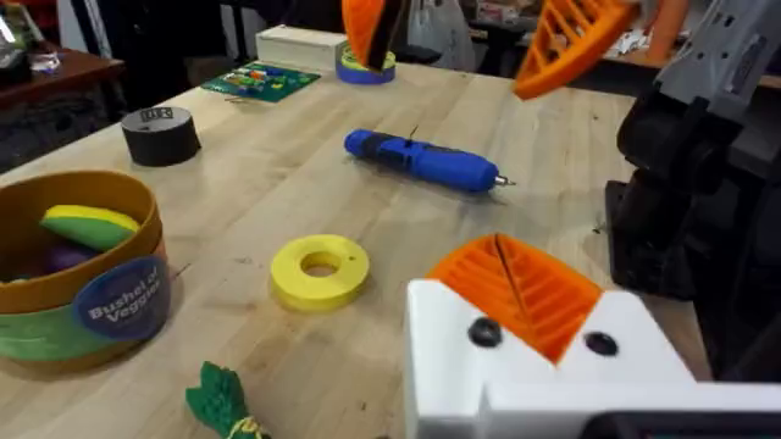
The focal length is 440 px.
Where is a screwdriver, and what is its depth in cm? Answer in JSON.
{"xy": [420, 161], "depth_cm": 54.5}
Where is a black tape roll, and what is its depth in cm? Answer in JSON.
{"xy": [160, 134], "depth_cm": 55.2}
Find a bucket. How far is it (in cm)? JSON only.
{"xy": [35, 290], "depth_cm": 26.2}
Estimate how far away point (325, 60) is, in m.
0.912
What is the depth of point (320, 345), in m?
0.350
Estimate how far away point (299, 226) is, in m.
0.478
